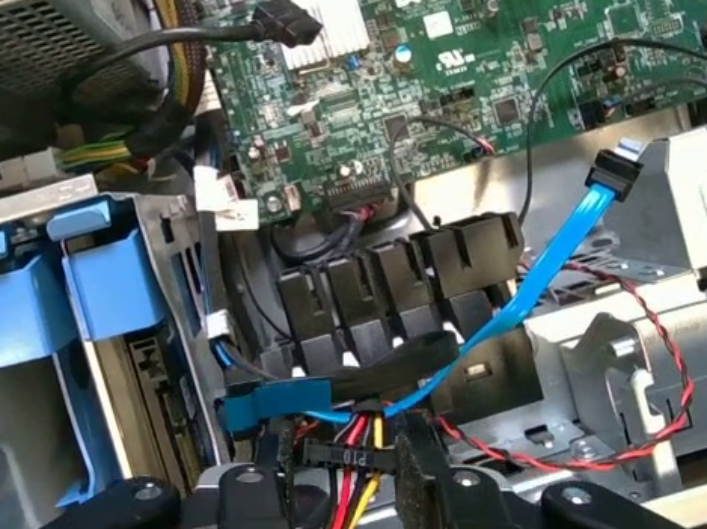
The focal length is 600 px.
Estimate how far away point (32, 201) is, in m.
0.171
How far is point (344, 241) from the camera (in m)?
0.300
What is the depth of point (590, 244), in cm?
31.8
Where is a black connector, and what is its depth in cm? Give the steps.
Pixel: (284, 23)
Opposite edges: (254, 12), (318, 33)
Span in pixels = √((318 − 254)² + (33 − 12)²) = 67 px
Physical span ≈ 2.8 cm
Depth = focal length × physical span / span in pixels = 600 × 2.8 / 67 = 25.1 cm
